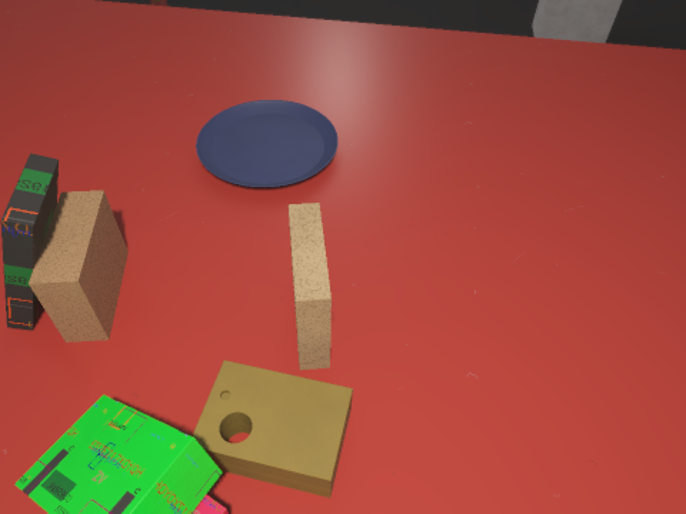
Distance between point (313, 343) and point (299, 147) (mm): 283
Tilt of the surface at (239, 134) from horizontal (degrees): 0
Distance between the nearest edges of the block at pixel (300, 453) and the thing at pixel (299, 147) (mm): 215
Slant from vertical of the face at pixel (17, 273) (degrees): 0
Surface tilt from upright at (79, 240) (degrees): 90
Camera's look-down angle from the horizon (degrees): 49
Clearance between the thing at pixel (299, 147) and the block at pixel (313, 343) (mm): 113
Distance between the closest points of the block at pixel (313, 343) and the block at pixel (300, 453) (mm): 23
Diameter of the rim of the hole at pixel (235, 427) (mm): 22
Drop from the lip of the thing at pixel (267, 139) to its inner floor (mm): 9
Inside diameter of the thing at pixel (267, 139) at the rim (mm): 154
